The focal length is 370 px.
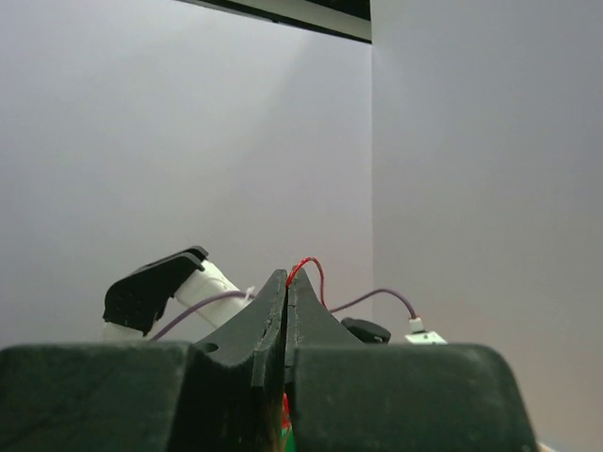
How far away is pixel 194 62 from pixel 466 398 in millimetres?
904

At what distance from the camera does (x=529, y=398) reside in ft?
2.437

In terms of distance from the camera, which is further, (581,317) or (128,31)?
(128,31)

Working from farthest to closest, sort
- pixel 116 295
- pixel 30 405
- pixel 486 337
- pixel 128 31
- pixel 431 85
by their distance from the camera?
pixel 431 85, pixel 486 337, pixel 128 31, pixel 116 295, pixel 30 405

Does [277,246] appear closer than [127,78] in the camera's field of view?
No

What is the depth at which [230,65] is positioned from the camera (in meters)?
0.851

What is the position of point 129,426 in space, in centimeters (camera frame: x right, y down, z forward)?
(-1.4, 1.6, 3.0)

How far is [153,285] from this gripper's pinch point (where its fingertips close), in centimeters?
37.0

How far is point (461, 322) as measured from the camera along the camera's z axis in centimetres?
87.3

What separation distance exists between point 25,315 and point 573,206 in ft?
3.388

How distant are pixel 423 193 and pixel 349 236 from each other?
24.5 centimetres

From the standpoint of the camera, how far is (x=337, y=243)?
1.054 metres

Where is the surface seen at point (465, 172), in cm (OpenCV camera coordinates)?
(36.2, -12.5, 82.6)

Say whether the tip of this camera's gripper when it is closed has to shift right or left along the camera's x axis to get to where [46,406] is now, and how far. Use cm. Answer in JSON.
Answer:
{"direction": "left", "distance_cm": 1.6}

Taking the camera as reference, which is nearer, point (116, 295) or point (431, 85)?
point (116, 295)

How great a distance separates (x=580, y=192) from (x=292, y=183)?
0.607m

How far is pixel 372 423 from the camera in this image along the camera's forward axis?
3.0 cm

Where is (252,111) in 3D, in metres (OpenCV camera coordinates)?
(-0.121, -0.280, 0.890)

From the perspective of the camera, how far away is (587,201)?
629mm

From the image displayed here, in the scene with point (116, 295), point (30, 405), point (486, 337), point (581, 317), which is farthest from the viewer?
point (486, 337)

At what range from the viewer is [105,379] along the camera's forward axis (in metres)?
0.032

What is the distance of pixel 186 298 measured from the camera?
0.474 metres

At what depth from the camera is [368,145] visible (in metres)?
1.075

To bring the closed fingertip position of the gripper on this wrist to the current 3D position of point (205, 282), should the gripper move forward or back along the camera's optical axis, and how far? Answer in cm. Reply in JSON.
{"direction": "forward", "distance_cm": 32.4}

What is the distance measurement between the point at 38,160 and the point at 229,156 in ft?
1.228

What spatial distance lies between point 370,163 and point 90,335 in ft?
2.704

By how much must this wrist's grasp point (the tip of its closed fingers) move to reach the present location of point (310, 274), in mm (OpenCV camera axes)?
(24, 104, 858)
